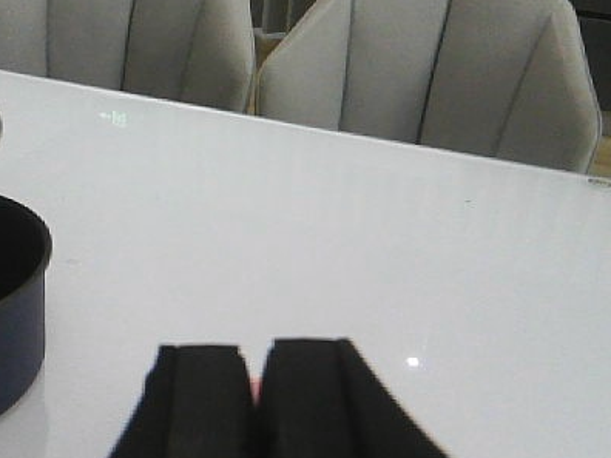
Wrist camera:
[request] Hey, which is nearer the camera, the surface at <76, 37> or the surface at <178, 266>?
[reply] The surface at <178, 266>.
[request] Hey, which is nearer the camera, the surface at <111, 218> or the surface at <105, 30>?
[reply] The surface at <111, 218>.
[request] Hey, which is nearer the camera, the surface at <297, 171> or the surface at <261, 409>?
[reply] The surface at <261, 409>.
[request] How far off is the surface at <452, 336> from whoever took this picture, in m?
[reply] 0.575m.
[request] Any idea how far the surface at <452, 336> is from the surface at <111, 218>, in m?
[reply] 0.310m.
